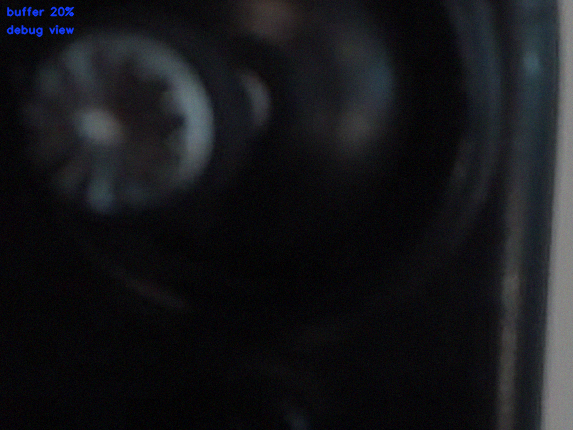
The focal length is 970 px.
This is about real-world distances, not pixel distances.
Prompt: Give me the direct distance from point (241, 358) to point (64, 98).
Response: 2.2 centimetres

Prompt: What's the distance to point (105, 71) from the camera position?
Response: 6.5 centimetres

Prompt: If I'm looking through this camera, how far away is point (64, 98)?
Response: 6.6 centimetres

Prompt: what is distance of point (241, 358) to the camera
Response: 7.2 centimetres

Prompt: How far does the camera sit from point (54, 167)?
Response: 6.7 centimetres

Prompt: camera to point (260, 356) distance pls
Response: 7.2 centimetres

